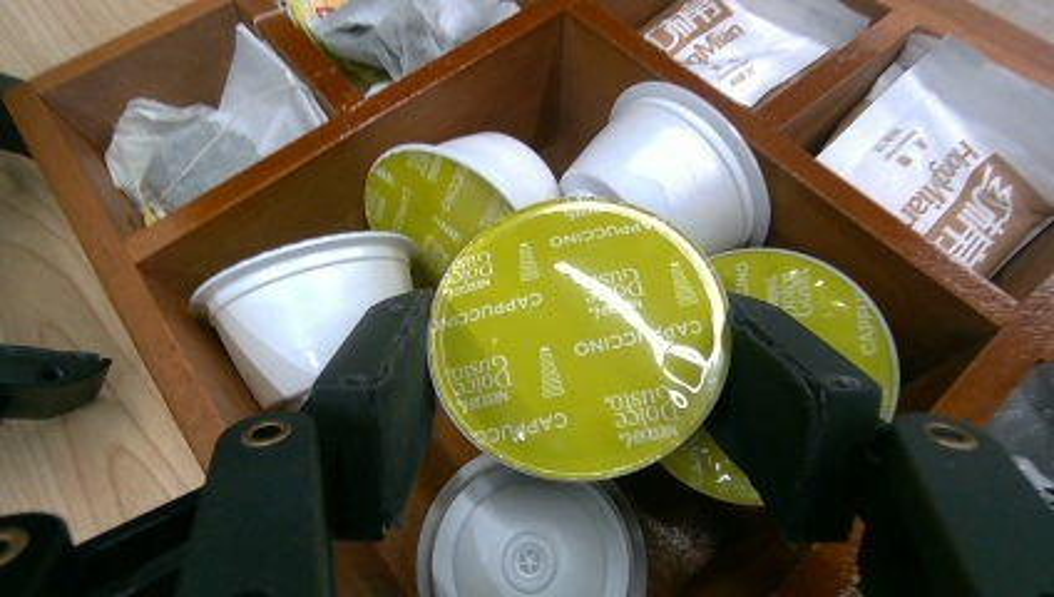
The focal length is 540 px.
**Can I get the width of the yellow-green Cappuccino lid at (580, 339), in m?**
0.046

